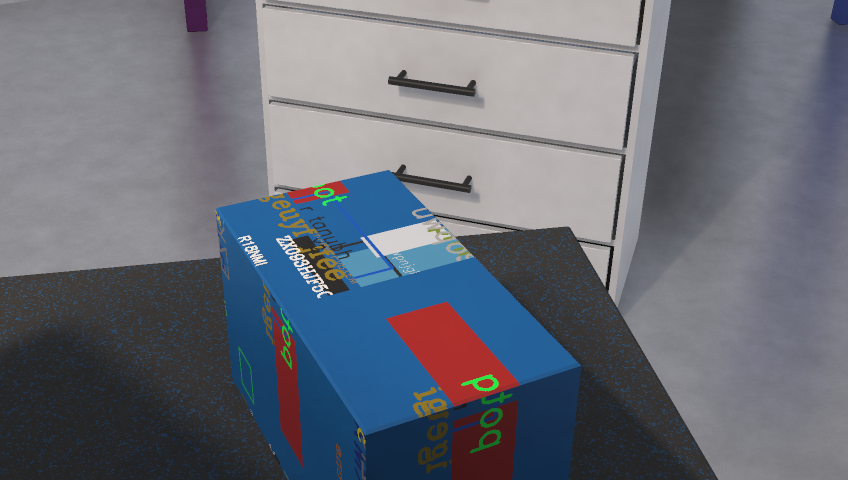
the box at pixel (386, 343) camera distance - 31.6 centimetres
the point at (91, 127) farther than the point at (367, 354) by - 178.8 centimetres
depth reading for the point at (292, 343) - 32.9 centimetres
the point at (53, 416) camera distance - 40.3 centimetres
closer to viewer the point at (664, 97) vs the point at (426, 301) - the point at (426, 301)
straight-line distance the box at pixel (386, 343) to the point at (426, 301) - 2.4 centimetres
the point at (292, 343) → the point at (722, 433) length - 115.9 centimetres
